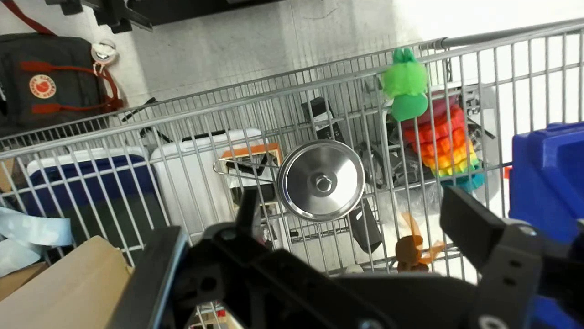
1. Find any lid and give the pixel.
(303, 187)
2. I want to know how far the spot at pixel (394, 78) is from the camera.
The spot at pixel (394, 78) sits about 35.5 centimetres away.
